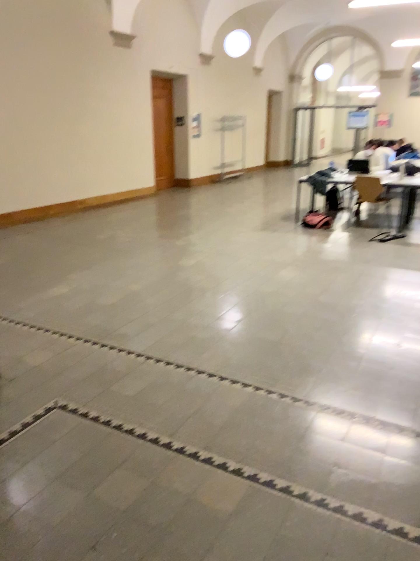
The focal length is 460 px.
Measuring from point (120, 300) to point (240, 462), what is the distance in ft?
7.97

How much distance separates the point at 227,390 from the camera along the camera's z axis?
2.90m

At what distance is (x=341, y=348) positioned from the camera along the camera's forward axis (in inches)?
136

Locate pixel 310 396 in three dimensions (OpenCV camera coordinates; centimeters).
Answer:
(62, 75, 284)

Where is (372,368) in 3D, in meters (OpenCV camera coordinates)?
(1.11, 0.64, 3.17)

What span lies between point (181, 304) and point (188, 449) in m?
2.03

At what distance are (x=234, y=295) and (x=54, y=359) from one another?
6.09ft

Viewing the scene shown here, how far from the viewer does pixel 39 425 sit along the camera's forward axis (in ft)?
8.34

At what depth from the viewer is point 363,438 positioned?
8.05ft

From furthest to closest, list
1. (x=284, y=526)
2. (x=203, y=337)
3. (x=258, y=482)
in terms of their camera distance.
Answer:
(x=203, y=337) → (x=258, y=482) → (x=284, y=526)

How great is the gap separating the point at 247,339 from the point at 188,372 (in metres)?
0.67

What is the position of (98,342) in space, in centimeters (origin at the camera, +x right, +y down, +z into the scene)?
(-84, 51, 354)

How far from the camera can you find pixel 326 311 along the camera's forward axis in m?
4.16

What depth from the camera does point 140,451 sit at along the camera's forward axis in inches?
92.2

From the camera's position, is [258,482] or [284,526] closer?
[284,526]

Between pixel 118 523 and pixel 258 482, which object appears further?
pixel 258 482

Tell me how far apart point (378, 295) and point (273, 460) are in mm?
2697

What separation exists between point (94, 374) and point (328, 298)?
7.91ft

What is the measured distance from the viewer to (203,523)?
192 cm

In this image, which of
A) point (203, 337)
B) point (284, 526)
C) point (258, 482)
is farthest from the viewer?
point (203, 337)

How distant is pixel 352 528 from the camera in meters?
1.89

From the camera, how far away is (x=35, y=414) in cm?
263

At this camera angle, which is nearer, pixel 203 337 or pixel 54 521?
pixel 54 521
